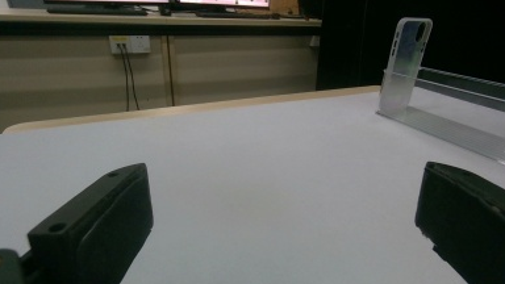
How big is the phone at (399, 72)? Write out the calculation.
Physical span ≈ 14.2 cm
Edges: (388, 113), (416, 19)
Apparent span = √((416 − 388)² + (113 − 19)²) = 98 px
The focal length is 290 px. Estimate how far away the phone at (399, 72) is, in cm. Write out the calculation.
Depth = focal length × physical span ÷ apparent span = 290 × 14.2 ÷ 98 = 42.0 cm
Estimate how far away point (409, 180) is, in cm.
30.4
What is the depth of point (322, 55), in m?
1.42
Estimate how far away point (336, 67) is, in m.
1.46
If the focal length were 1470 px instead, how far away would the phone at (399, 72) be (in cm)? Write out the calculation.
Depth = focal length × physical span ÷ apparent span = 1470 × 14.2 ÷ 98 = 213.0 cm
